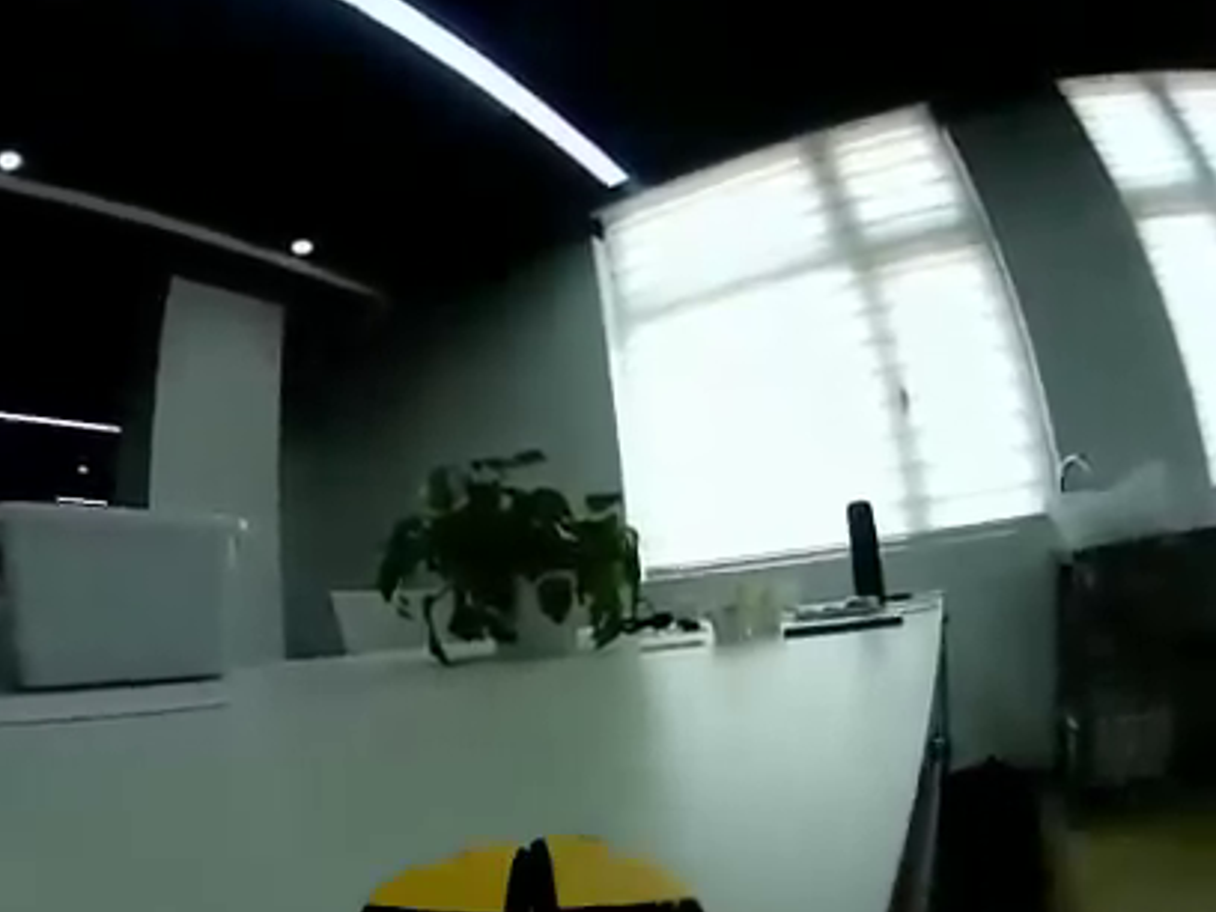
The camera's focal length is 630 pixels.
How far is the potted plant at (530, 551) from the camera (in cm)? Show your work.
Physical span ~ 40.0 cm
Endpoints: (383, 563), (636, 544)
Span in the image = sqrt((636 - 383)**2 + (563 - 544)**2) = 254 px
Depth = focal length * physical span / span in the image = 630 * 40.0 / 254 = 99.2 cm
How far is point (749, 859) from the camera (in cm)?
15.3
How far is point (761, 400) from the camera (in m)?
2.268
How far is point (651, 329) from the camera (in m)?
2.562
